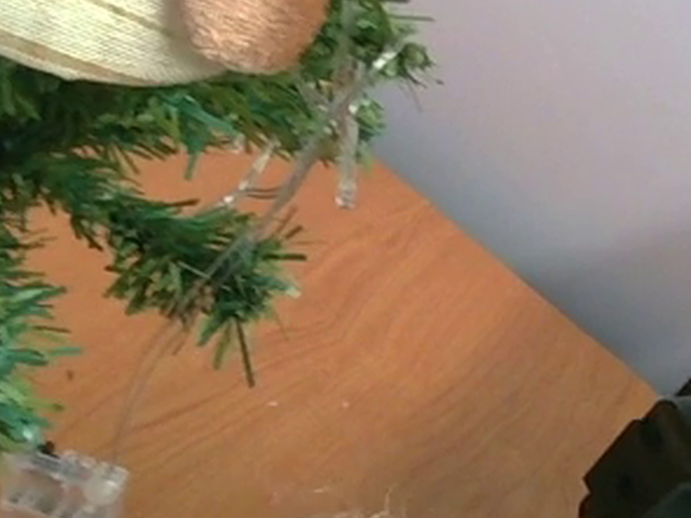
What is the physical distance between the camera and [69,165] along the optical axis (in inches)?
10.19

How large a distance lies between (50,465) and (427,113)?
0.595 m

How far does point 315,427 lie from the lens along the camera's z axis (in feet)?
1.612

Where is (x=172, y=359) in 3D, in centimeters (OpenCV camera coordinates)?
(-8.8, 5.2, 47.8)

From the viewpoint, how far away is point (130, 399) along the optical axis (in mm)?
444

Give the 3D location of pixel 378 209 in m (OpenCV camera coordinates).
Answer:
(0.026, -0.037, 0.702)

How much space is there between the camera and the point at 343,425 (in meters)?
0.503

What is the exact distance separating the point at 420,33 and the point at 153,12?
0.661 metres

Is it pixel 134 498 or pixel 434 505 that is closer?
pixel 134 498

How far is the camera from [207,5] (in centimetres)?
14.7

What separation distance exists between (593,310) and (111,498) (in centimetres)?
59.8

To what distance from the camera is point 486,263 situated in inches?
28.57

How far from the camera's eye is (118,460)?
0.414 meters

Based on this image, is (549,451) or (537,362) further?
(537,362)

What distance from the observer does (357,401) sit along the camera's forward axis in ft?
1.714

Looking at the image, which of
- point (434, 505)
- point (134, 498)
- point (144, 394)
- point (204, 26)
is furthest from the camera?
point (434, 505)

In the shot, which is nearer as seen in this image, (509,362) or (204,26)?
(204,26)

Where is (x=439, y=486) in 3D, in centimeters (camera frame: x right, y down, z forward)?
(5.2, 12.6, 50.3)

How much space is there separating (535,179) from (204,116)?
24.96 inches

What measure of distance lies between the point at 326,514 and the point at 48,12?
347mm

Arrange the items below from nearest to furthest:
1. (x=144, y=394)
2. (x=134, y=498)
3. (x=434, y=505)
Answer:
(x=134, y=498), (x=144, y=394), (x=434, y=505)

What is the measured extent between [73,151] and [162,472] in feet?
0.651

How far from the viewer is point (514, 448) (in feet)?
1.843
